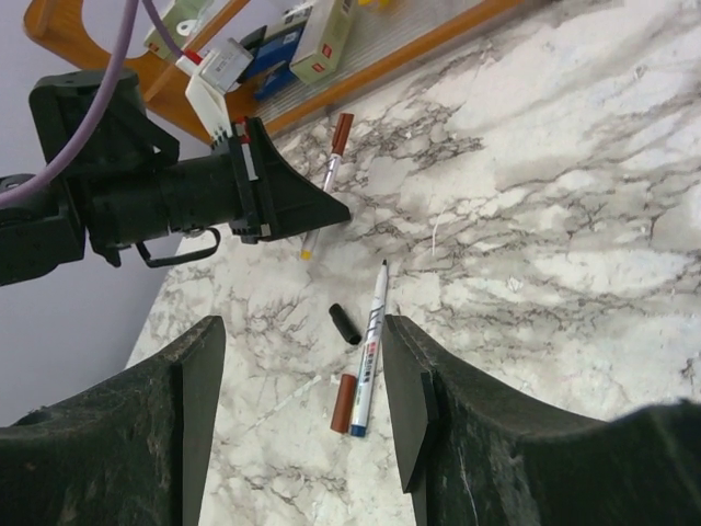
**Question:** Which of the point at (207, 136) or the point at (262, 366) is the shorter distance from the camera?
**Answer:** point at (262, 366)

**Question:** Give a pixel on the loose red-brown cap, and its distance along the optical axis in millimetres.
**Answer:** (342, 402), 346 mm

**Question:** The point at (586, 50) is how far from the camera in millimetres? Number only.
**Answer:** 321

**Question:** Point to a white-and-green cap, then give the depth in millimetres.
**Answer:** not in view

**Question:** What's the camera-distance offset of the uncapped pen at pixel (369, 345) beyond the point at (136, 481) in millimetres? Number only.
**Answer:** 275

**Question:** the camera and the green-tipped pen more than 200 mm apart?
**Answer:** green-tipped pen not found

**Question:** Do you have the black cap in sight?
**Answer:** yep

